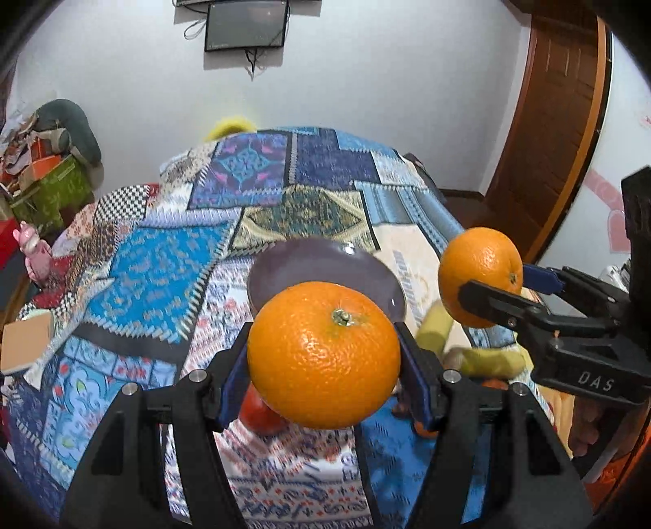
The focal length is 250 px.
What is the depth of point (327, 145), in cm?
61.8
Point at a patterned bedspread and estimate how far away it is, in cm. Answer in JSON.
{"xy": [163, 269], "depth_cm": 30.9}
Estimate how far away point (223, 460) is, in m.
0.140
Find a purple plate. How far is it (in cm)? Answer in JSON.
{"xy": [293, 261], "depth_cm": 33.5}
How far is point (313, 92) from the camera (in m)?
1.152
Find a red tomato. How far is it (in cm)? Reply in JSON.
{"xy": [261, 415], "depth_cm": 15.7}
